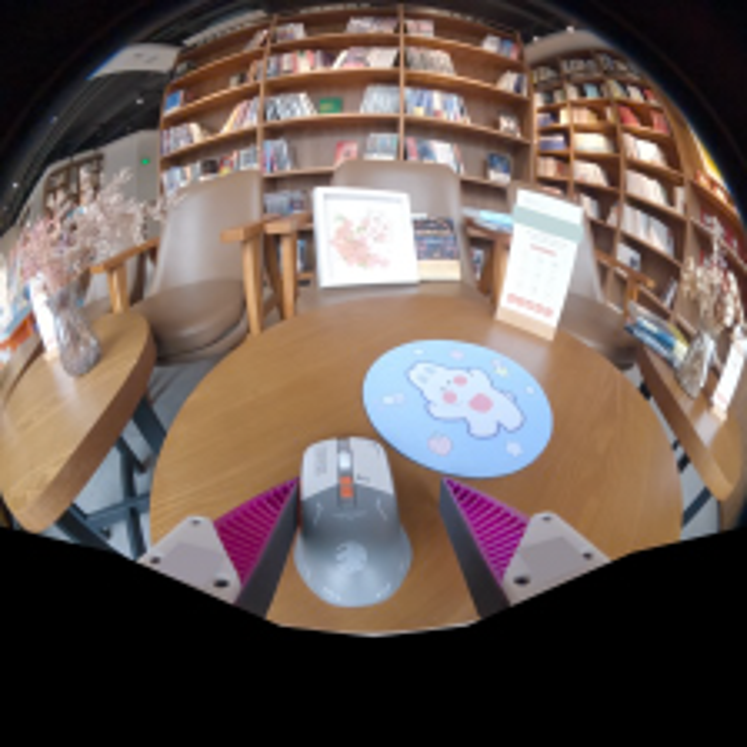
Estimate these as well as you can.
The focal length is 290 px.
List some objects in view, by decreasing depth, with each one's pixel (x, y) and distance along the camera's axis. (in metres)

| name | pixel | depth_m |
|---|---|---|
| book | [345, 148] | 1.507 |
| book | [498, 165] | 1.447 |
| brown leather chair | [435, 191] | 0.840 |
| book | [435, 238] | 0.827 |
| brown leather chair | [585, 315] | 0.749 |
| white picture frame | [365, 238] | 0.746 |
| brown leather chair | [201, 298] | 0.741 |
| white desk calendar | [548, 231] | 0.324 |
| blue round mouse pad | [445, 405] | 0.275 |
| white desk calendar | [548, 555] | 0.069 |

